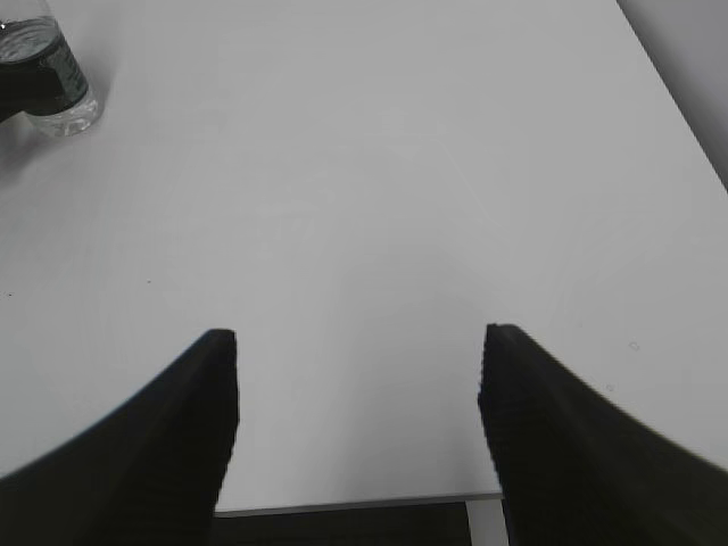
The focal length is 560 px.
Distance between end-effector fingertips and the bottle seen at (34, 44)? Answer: About 44.3cm straight-line.
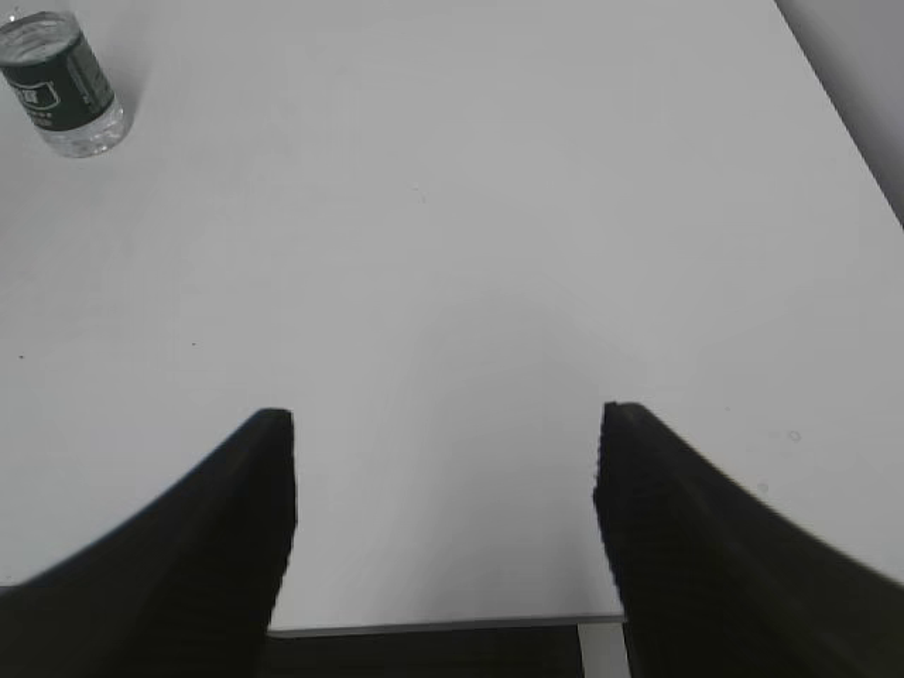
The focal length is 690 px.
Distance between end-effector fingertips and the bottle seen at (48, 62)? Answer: About 43.9cm straight-line.
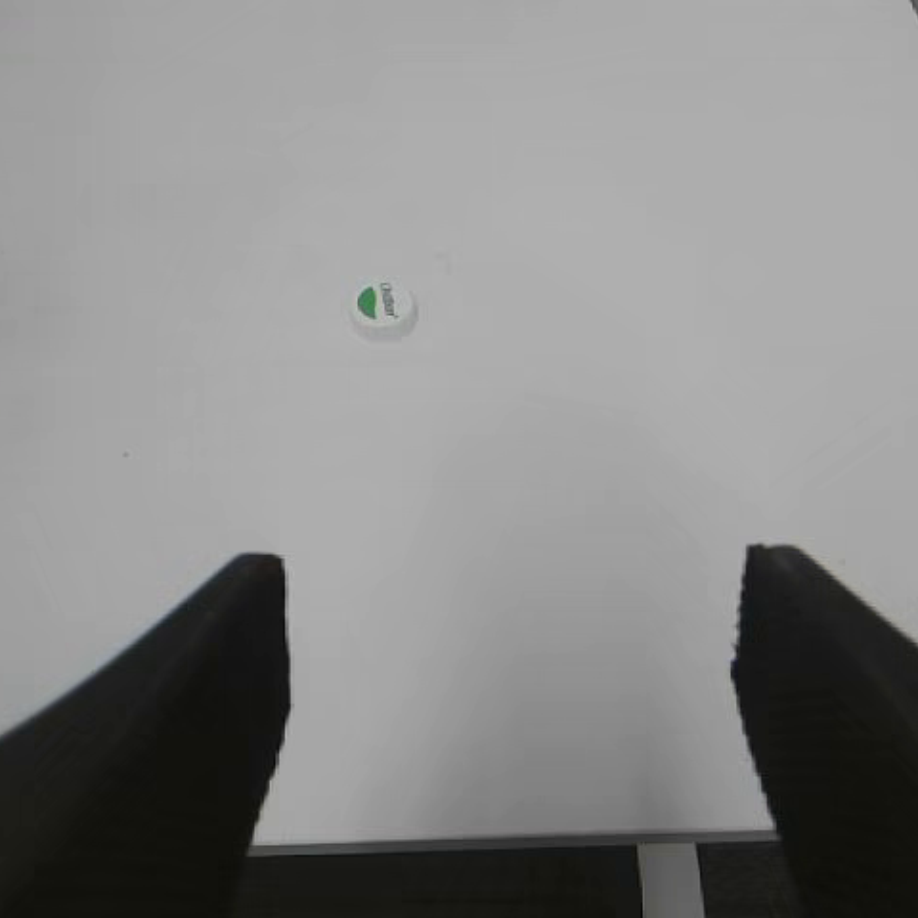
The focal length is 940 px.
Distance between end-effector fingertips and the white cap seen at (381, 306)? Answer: About 34.5cm straight-line.
